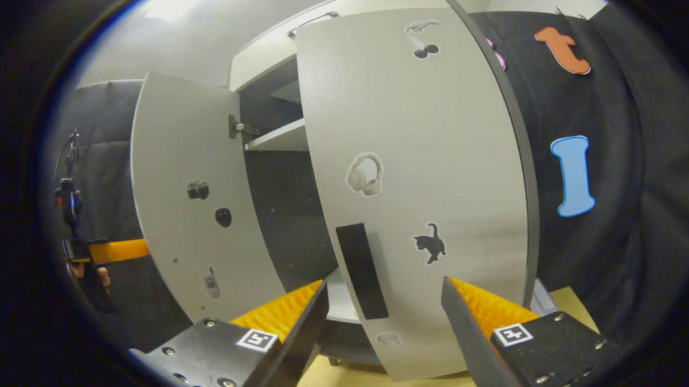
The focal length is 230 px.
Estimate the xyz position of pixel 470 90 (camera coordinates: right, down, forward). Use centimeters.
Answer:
(14.3, -14.1, 20.3)

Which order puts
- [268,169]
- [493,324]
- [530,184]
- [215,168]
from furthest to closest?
[268,169] > [215,168] > [530,184] > [493,324]

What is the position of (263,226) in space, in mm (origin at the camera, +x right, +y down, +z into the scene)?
(-196, 86, 496)

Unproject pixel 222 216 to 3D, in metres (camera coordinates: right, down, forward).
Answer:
(-0.253, 0.052, 0.402)

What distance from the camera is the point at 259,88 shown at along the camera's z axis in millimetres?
466

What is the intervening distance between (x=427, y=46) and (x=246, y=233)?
50.8cm

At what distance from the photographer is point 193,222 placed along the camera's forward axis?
1.104 feet

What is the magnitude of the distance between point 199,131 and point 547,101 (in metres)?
0.919

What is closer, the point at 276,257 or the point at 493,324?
the point at 493,324

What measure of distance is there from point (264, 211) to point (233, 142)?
19.9 cm

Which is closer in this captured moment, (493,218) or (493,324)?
(493,324)

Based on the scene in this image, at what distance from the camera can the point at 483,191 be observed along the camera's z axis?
0.215m

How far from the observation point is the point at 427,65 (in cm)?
21.8

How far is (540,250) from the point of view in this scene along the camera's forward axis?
1.534 feet

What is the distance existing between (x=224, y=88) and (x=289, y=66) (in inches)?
7.20

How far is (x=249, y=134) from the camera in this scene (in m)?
0.495

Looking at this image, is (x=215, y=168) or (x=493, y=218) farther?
(x=215, y=168)

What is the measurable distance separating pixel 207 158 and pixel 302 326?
1.391ft

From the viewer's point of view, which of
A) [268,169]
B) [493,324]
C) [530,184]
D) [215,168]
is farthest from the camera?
[268,169]

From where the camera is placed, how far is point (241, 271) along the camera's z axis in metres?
0.407

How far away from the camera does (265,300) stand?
0.433 metres

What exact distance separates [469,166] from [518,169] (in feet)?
0.204

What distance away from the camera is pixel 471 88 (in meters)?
0.202
